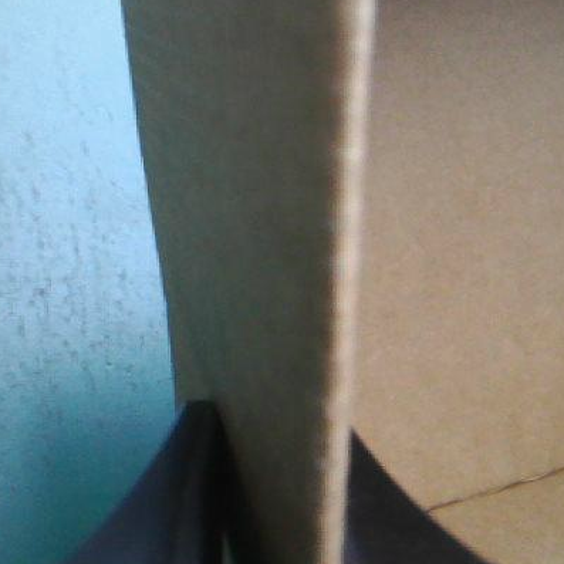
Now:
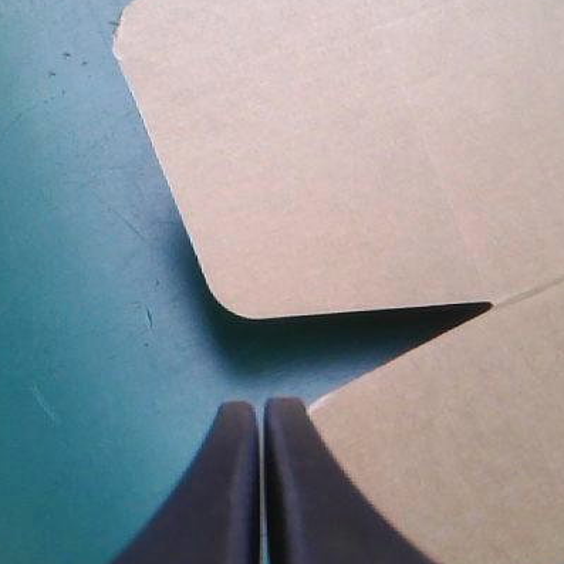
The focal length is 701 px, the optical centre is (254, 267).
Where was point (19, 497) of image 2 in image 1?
out of view
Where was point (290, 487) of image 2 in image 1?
on the gripper
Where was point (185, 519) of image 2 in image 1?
on the gripper
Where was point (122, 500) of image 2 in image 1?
out of view
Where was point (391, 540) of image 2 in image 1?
on the gripper
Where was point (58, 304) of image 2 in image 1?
out of view
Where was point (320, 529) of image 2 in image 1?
on the gripper
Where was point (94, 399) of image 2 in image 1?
out of view
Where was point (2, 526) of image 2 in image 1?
out of view
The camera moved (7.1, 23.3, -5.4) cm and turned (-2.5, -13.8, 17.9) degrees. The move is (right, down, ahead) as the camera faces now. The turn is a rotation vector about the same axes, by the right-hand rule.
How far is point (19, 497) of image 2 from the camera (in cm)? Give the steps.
Same point in image 1: out of view, so can't triangulate
Estimated depth ≈ 27.8 cm
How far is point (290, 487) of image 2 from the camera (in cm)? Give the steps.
Same point in image 1: it moves with the camera, so can't triangulate
Estimated depth ≈ 8.7 cm
